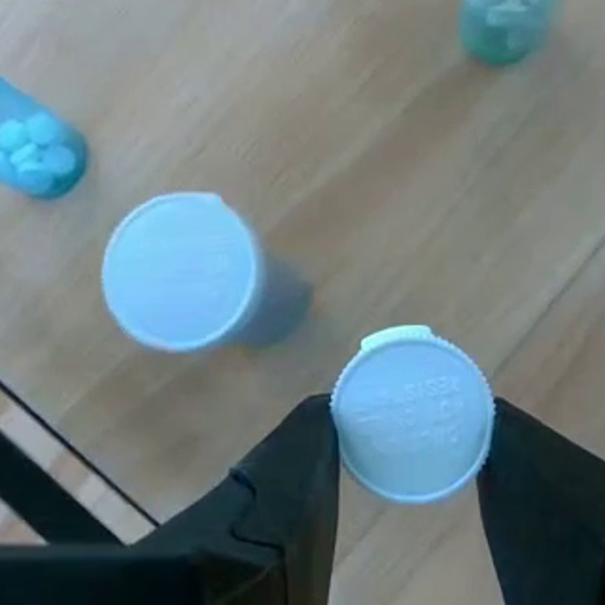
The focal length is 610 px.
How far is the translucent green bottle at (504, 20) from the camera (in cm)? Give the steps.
Real size: about 2.2 cm
Edges: (460, 20), (549, 20)
Apparent size = 549 - 460 = 89 px
Distance from the camera = focal length * real size / apparent size = 610 * 2.2 / 89 = 15.1 cm
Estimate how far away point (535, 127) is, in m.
0.153
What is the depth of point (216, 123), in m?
0.161
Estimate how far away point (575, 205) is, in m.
0.153
